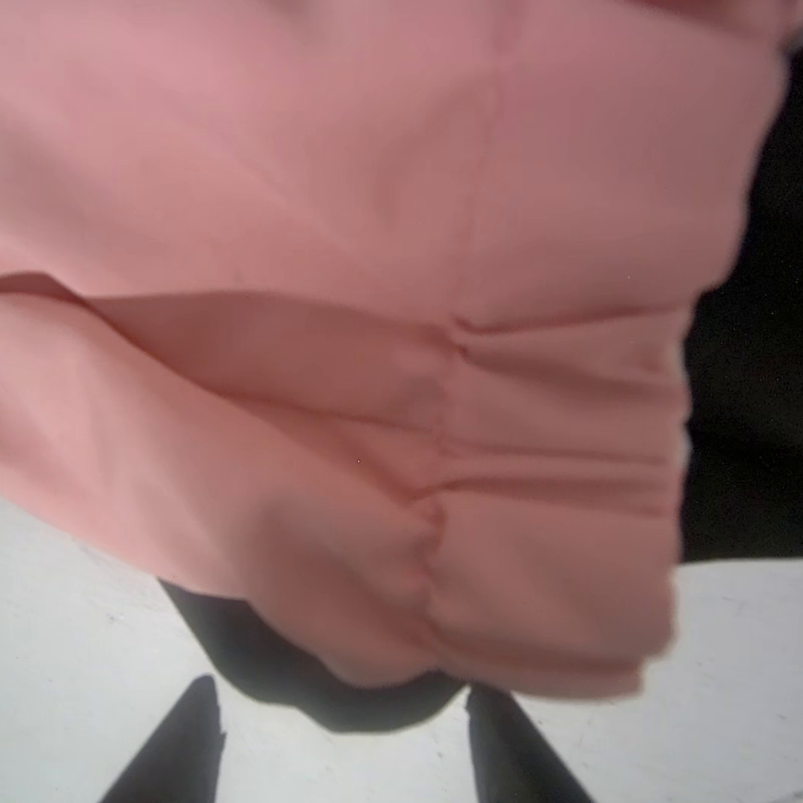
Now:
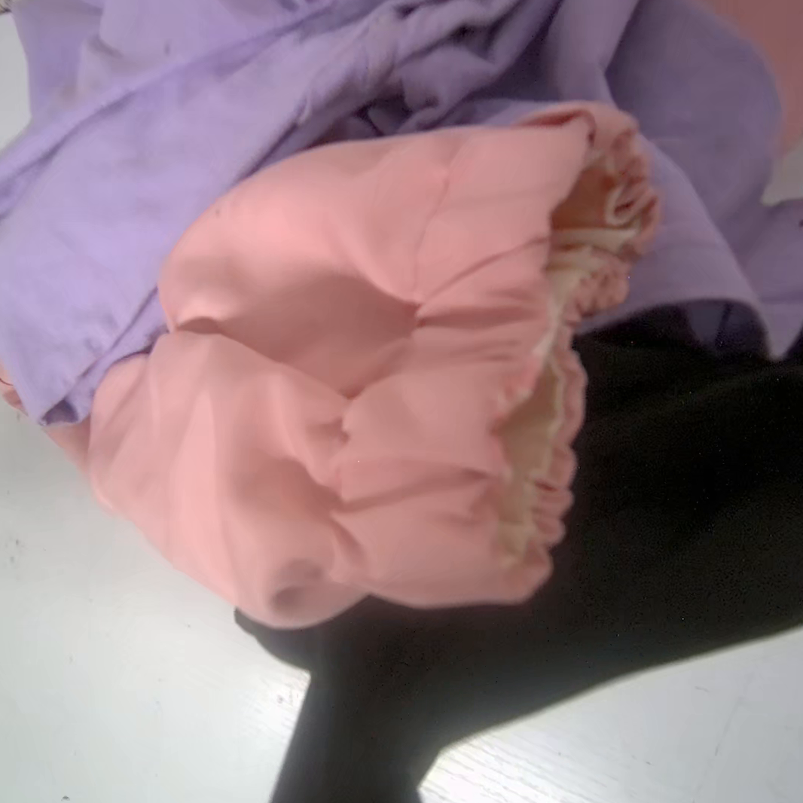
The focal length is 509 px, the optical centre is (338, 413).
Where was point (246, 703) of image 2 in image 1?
[70, 626]
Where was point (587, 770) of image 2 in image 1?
hidden
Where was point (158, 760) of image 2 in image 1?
out of view
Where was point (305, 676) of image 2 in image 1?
[137, 588]
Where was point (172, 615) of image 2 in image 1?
out of view
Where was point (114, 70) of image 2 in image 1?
out of view
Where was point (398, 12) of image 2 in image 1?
out of view
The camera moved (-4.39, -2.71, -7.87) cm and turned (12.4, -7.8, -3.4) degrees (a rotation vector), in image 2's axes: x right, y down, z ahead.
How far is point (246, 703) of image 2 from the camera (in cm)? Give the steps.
Same point in image 1: (70, 626)
Lens distortion: small, but non-square pixels can throw off triangulation
Estimated depth ≈ 30.3 cm
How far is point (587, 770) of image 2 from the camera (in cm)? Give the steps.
Same point in image 1: hidden, so can't triangulate
Estimated depth ≈ 22.4 cm
